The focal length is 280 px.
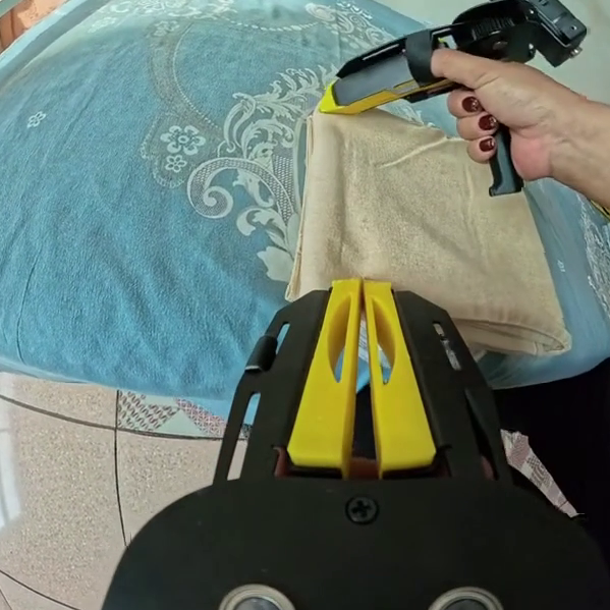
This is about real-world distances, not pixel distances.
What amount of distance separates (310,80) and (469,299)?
1.600 feet

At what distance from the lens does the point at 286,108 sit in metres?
0.401

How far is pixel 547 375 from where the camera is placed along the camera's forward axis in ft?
1.502

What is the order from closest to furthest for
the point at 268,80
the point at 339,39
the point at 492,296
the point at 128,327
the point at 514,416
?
the point at 128,327 → the point at 492,296 → the point at 268,80 → the point at 339,39 → the point at 514,416

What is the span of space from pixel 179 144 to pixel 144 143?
4.8 centimetres

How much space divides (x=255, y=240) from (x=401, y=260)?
0.167 meters

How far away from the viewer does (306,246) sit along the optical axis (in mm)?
284

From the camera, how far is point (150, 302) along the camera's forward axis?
0.258m

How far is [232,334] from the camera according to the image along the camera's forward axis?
273 millimetres

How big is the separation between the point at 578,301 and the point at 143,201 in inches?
37.05

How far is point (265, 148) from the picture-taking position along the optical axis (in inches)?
14.21

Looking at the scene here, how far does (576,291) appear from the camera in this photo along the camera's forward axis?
53.1 centimetres

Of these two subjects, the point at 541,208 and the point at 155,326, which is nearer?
the point at 155,326

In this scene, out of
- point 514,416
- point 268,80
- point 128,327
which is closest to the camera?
point 128,327

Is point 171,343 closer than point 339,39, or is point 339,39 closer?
point 171,343

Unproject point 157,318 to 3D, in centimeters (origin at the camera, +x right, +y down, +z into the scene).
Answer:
(-14.2, 1.3, 25.7)

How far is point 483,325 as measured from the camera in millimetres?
308

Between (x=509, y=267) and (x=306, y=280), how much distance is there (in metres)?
0.358

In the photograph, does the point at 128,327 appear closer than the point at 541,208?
Yes

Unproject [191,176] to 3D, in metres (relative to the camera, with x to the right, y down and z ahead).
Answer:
(-0.141, -0.150, 0.314)

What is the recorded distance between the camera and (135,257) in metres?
0.265

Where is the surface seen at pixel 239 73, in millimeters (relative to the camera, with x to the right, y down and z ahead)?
(-133, -392, 396)

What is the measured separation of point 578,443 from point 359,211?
820mm
